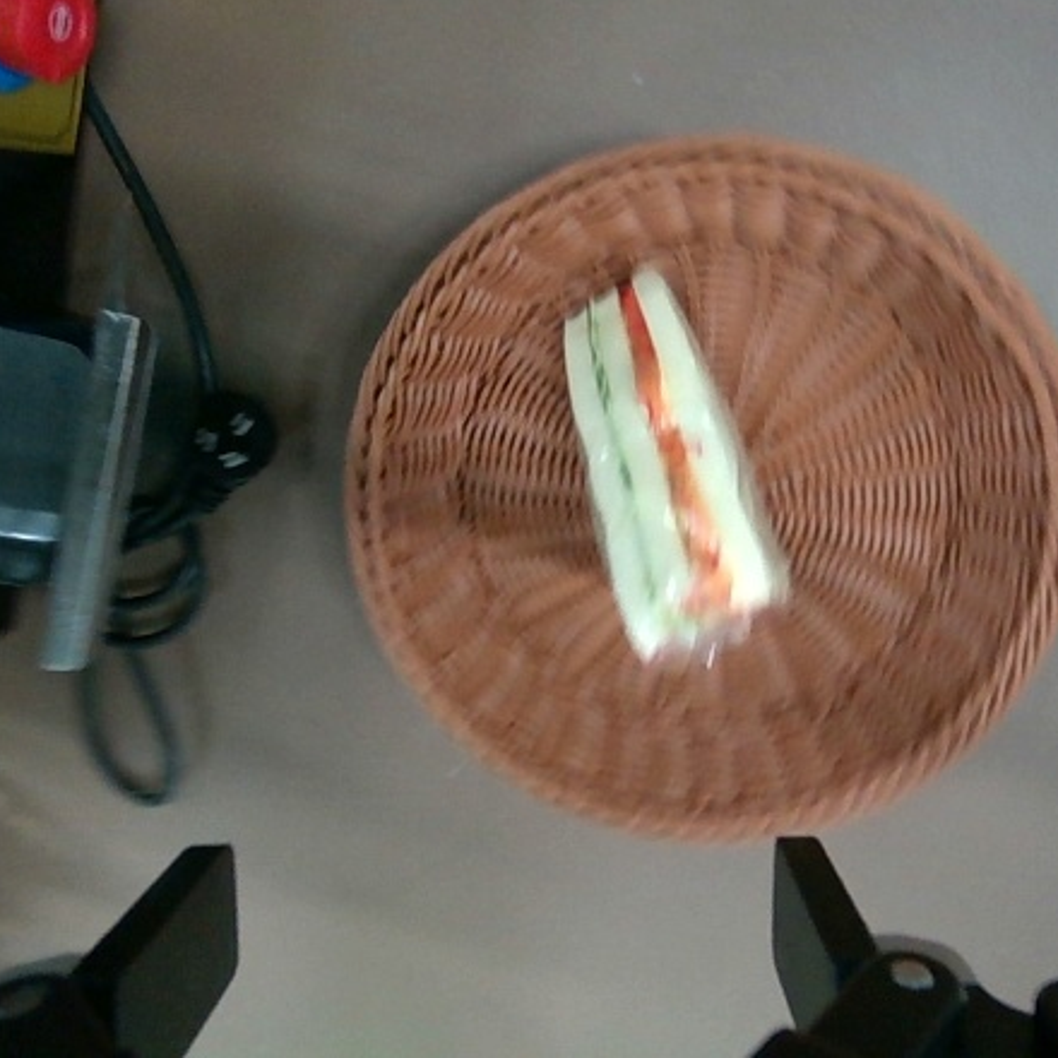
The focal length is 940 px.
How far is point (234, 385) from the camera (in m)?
0.421
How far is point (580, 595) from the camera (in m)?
0.422
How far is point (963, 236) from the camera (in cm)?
34.9
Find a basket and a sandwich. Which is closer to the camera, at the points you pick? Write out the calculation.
Basket: pixel (922, 623), depth ≈ 41.4 cm
Sandwich: pixel (672, 470), depth ≈ 32.8 cm
Depths: 32.8 < 41.4
Closer to the camera: sandwich
